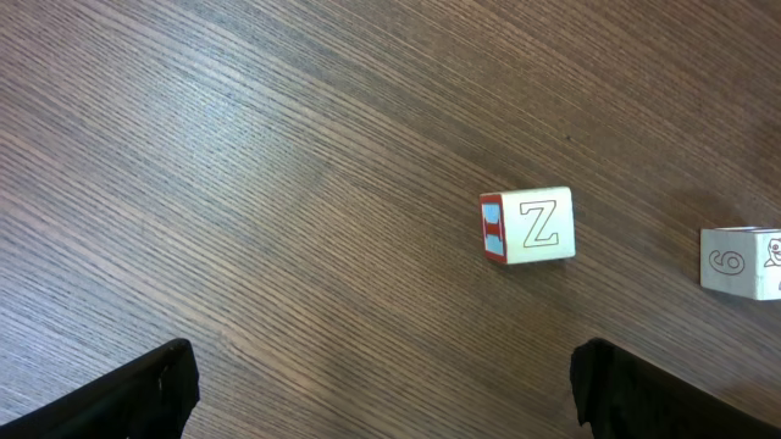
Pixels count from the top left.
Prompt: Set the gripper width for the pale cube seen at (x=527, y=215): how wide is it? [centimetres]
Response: 3.7 cm

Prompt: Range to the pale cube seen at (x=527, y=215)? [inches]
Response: 6.4 in

